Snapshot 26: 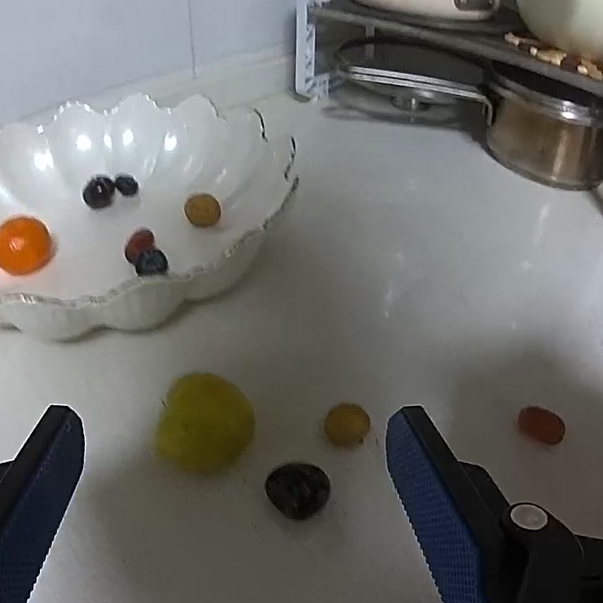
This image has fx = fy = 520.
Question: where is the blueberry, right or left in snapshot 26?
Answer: Left.

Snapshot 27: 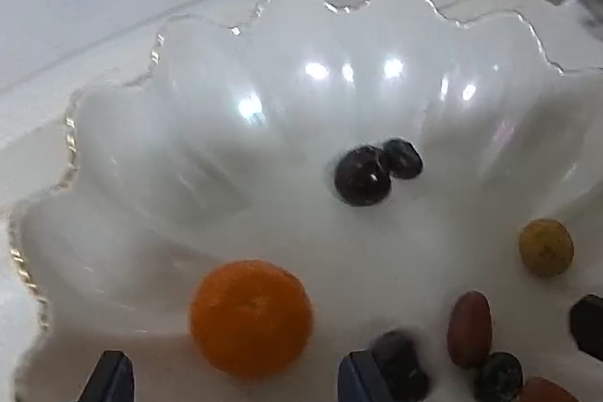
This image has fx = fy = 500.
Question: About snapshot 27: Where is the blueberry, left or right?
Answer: Right.

